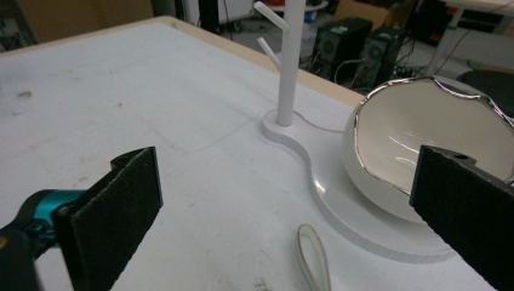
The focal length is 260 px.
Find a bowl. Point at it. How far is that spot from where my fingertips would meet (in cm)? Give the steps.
Where the fingertips would meet: pixel (277, 165), depth ≈ 11.2 cm
Bowl: pixel (427, 110), depth ≈ 25.3 cm
Forward = object depth − fingertip depth = 25.3 − 11.2 = 14.1 cm
Right of the fingertips ≈ 15.7 cm
Down from the fingertips ≈ -4.2 cm
Total distance = √(forward² + right² + down²) = √(14.1² + 15.7² + (-4.2)²) = 21.5 cm
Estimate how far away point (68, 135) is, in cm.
33.7
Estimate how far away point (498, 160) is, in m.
0.219
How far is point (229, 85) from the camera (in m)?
0.442
